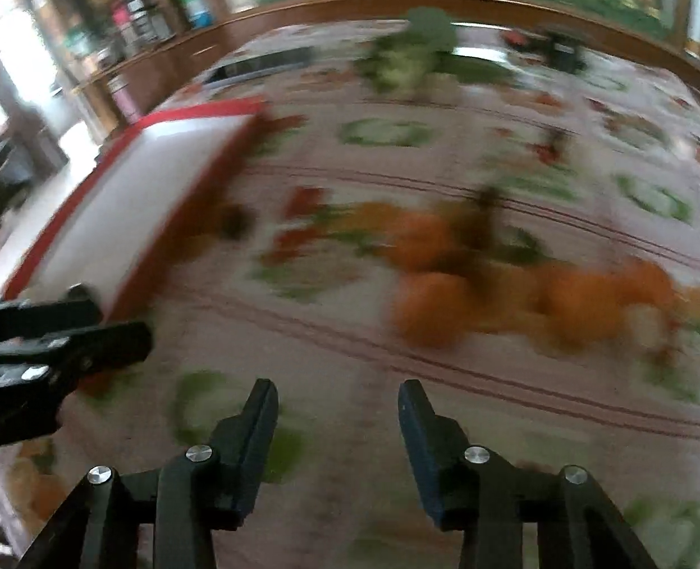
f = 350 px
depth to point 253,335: 7.2 inches.
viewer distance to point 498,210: 8.1 inches.
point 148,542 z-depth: 4.6 inches.
